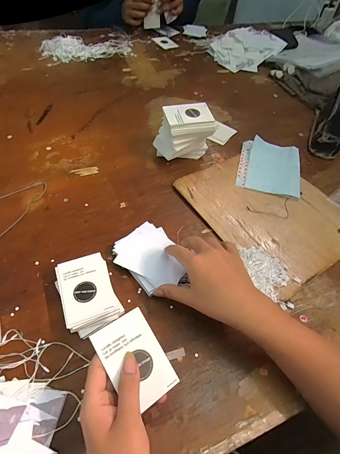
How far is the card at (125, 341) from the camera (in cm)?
28.2
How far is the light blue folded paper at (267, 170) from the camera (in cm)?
56.2
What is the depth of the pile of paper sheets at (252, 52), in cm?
90.3
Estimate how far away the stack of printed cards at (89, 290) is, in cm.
36.6
